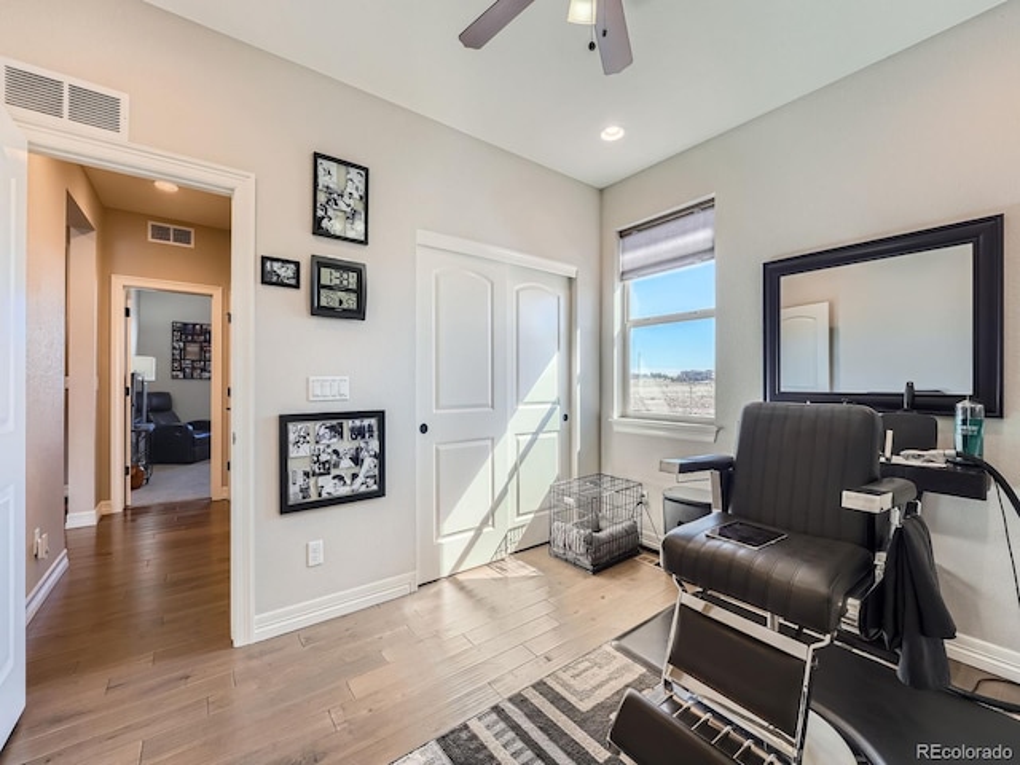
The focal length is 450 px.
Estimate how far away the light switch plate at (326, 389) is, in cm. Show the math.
Edge pixels: (307, 389), (349, 388)
Real size ≈ 21.7 cm
Apparent size = sqrt((349 - 307)^2 + (389 - 388)^2) = 42 px
Distance = focal length * real size / apparent size = 450 * 21.7 / 42 = 232.5 cm
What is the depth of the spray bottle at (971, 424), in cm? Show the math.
Edge pixels: (970, 397), (968, 456)
Real size ≈ 23.2 cm
Apparent size = sqrt((970 - 968)^2 + (456 - 397)^2) = 59 px
Distance = focal length * real size / apparent size = 450 * 23.2 / 59 = 176.9 cm
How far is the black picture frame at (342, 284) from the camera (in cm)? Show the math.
Edge pixels: (338, 258), (338, 319)
Real size ≈ 30.8 cm
Apparent size = 319 - 258 = 61 px
Distance = focal length * real size / apparent size = 450 * 30.8 / 61 = 227.2 cm
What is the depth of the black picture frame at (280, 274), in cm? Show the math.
Edge pixels: (260, 272), (300, 272)
Real size ≈ 19.1 cm
Apparent size = 300 - 260 = 40 px
Distance = focal length * real size / apparent size = 450 * 19.1 / 40 = 214.9 cm
